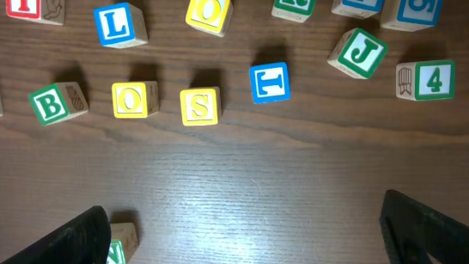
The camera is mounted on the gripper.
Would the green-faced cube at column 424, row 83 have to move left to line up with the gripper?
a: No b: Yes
b: Yes
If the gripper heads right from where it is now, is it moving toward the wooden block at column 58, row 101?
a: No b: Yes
a: No
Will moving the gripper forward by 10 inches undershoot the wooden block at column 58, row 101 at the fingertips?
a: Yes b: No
b: No
